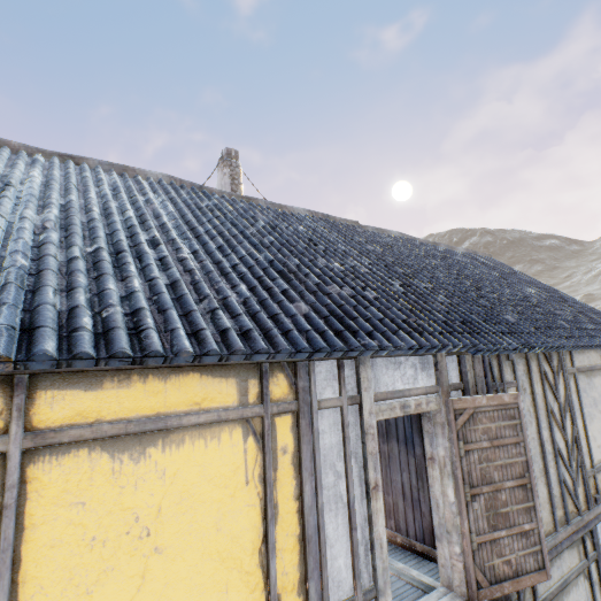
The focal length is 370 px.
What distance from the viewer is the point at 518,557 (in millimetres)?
4577

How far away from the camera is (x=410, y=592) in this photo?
473 centimetres

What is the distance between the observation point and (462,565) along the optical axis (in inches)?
172

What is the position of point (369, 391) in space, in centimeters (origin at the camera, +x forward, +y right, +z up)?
(395, 72, -96)

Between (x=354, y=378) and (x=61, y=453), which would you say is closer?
(x=61, y=453)

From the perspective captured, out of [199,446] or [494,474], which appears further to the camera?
[494,474]

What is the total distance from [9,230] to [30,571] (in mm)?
2448

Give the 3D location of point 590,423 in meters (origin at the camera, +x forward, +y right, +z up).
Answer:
(7.25, 5.47, -2.32)

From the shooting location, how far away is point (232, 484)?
299 cm

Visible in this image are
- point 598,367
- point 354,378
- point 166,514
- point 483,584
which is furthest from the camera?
point 598,367

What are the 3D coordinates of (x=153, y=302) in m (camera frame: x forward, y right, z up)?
(2.71, -1.10, -0.01)

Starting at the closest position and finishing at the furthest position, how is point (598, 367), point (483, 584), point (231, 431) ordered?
point (231, 431) < point (483, 584) < point (598, 367)

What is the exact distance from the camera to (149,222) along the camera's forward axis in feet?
13.2

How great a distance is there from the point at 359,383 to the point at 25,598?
9.78 ft

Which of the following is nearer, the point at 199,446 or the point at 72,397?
the point at 72,397

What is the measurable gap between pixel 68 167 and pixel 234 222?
236 centimetres

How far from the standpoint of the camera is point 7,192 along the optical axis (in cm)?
343

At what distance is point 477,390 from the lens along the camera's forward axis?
522cm

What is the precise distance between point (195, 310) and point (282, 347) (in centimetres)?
70

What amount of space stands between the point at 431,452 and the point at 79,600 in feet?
12.8

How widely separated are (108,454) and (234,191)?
9.11m

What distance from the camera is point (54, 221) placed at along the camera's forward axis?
10.6 feet

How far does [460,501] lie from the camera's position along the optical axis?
4.44 m
